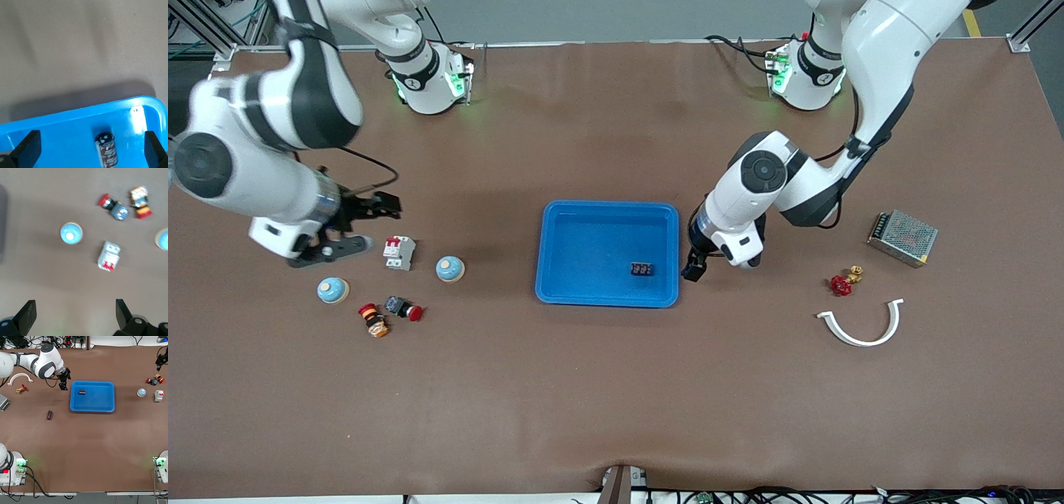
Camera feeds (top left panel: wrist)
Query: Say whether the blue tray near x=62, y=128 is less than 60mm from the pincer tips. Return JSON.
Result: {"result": false}
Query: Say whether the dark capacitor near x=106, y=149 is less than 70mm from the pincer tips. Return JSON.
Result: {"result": false}
